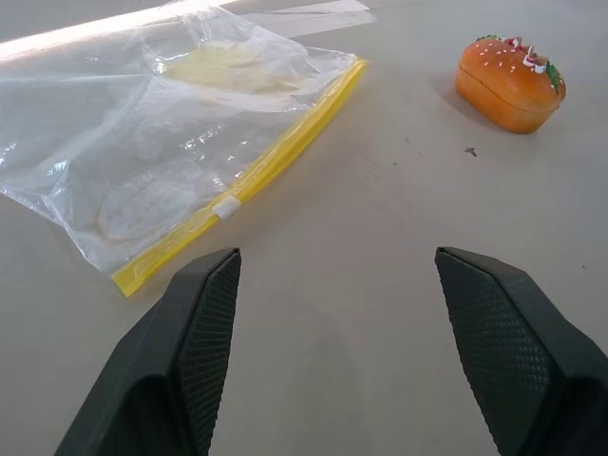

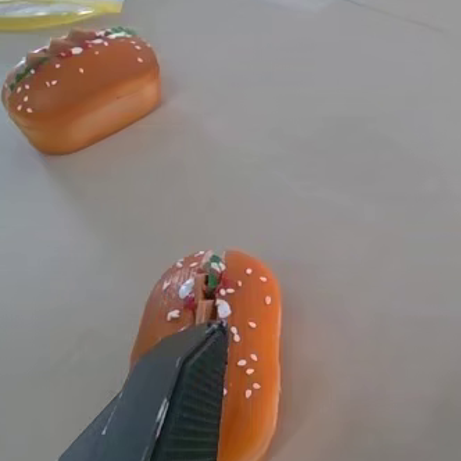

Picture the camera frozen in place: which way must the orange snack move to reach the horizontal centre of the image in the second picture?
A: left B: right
B
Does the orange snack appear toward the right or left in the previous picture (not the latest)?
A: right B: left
A
